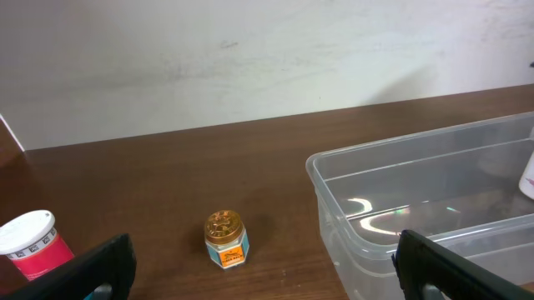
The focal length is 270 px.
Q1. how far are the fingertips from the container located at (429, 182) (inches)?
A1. Roughly 11.8 in.

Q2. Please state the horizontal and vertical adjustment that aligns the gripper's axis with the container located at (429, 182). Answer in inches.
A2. Right 7.7 in / down 4.1 in.

